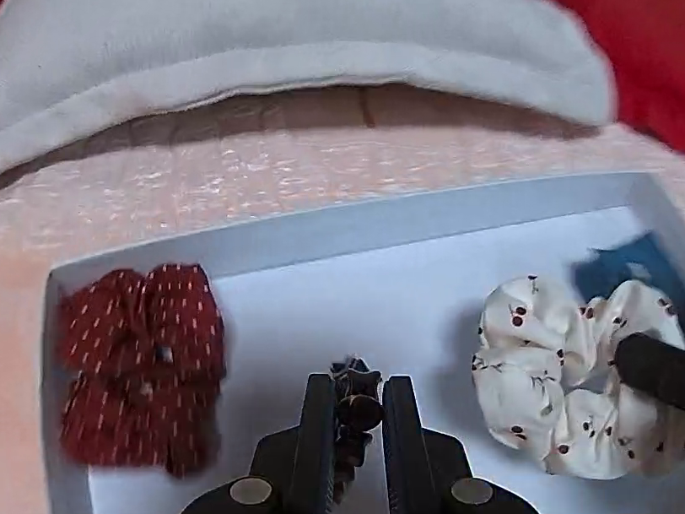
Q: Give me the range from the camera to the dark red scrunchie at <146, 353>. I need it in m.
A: about 0.191 m
